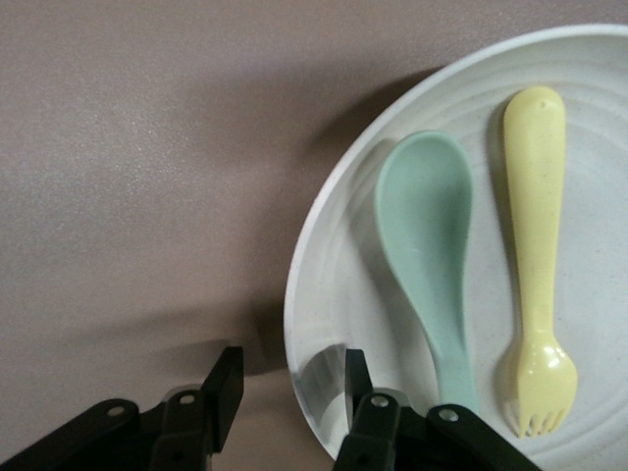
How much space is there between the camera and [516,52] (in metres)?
0.125

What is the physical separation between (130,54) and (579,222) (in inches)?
7.35

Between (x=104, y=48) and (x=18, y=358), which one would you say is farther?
(x=18, y=358)

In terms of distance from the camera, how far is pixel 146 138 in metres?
0.137

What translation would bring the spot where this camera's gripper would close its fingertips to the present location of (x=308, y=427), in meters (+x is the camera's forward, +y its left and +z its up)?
(0.012, -0.006, -0.025)

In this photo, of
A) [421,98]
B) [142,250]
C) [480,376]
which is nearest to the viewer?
[421,98]

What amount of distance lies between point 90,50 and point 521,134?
15.4 cm

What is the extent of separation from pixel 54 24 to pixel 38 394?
0.143 meters

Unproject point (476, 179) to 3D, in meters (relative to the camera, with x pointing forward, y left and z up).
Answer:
(0.151, -0.063, 0.024)

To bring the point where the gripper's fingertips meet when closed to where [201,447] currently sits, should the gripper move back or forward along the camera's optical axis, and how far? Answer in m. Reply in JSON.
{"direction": "back", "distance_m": 0.077}

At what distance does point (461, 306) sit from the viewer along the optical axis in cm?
15.4

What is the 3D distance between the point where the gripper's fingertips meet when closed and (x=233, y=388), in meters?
0.029

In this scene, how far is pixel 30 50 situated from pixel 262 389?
15.3cm

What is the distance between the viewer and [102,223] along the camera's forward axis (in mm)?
143

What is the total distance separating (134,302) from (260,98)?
0.308ft

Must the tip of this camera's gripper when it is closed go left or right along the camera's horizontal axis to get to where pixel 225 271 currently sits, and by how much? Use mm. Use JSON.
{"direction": "left", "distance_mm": 26}

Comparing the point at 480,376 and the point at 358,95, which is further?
the point at 480,376

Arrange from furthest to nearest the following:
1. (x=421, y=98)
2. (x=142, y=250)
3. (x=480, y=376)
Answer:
(x=480, y=376) > (x=142, y=250) > (x=421, y=98)

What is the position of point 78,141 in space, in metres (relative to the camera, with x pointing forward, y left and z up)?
(0.134, 0.085, 0.035)

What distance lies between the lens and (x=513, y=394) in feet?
0.572

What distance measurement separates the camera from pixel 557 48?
127 mm

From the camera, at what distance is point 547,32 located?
4.86 inches

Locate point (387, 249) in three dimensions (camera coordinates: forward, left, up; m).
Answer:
(0.140, -0.026, -0.004)

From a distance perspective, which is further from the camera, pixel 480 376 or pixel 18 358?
pixel 480 376

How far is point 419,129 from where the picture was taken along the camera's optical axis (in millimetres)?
138

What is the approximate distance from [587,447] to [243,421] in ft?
0.541

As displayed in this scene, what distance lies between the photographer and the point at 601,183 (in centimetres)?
15.6
